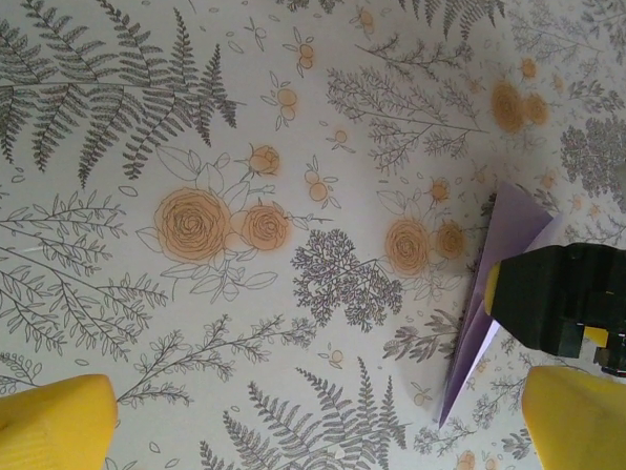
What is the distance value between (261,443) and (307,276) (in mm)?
97

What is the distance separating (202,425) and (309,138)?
176mm

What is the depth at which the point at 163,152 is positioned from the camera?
21.6 centimetres

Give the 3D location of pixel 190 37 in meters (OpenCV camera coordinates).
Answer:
(-0.069, -0.111, 0.230)

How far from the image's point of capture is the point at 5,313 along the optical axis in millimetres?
176

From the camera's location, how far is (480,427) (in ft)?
0.989

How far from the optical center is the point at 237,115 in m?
0.239

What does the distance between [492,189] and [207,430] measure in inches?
10.85

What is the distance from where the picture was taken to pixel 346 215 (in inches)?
10.48

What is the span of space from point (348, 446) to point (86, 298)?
0.566 ft

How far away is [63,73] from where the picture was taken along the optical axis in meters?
0.198

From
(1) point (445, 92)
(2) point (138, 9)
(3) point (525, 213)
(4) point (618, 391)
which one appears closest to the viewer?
(4) point (618, 391)

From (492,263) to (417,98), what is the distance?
139 millimetres

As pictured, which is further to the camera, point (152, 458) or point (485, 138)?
point (485, 138)

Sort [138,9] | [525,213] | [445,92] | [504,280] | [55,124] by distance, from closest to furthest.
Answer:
[55,124]
[138,9]
[504,280]
[445,92]
[525,213]

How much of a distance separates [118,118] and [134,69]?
0.029 meters

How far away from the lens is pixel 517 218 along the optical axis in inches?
13.38

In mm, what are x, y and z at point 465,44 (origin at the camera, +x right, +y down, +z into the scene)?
(127, -158, 341)

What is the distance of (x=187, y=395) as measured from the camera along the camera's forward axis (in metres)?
0.208

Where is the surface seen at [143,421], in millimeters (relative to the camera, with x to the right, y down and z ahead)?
(-83, 91, 197)

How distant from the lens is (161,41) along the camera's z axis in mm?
222

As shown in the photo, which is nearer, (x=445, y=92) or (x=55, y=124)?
(x=55, y=124)
